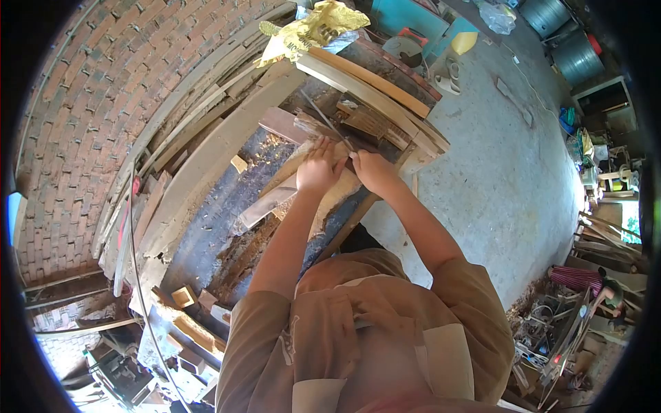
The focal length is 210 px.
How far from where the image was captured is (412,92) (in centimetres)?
62.8

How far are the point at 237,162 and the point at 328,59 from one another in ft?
1.480

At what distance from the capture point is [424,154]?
2.562 ft

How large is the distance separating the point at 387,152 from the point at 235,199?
1.602 ft

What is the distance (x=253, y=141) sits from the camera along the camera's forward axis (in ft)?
1.976

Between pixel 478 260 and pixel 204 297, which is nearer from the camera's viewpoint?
pixel 204 297

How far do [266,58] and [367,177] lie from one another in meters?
1.083

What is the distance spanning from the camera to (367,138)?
1.987 ft

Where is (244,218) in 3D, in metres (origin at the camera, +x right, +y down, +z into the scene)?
(-0.198, 0.026, 0.446)

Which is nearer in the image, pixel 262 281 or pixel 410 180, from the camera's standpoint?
pixel 262 281

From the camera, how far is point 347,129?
60.6 cm

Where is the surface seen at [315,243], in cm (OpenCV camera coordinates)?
(-5.1, 10.6, 61.0)

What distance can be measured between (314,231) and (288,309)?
20.5 centimetres

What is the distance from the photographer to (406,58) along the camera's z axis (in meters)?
1.010

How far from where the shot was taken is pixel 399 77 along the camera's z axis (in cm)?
61.9

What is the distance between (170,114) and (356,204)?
1.234 m

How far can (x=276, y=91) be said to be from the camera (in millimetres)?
928

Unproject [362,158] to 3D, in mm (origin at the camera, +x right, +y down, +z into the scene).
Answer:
(58, -93, 400)

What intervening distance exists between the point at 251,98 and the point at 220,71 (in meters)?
0.441

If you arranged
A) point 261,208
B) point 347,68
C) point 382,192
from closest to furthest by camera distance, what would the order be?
1. point 382,192
2. point 261,208
3. point 347,68

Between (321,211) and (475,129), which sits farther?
(475,129)

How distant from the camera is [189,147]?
979 mm

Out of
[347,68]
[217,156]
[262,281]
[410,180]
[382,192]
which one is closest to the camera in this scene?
[262,281]
